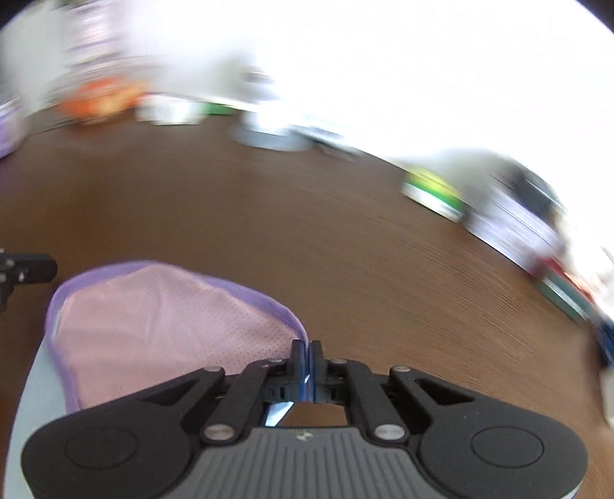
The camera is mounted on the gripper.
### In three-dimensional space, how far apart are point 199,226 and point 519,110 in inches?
15.1

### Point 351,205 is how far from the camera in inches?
11.5

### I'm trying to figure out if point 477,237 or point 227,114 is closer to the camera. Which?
point 477,237

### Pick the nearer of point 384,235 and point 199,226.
point 199,226

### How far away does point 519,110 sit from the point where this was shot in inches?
10.0

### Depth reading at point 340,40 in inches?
12.3

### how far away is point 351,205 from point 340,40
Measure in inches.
9.3

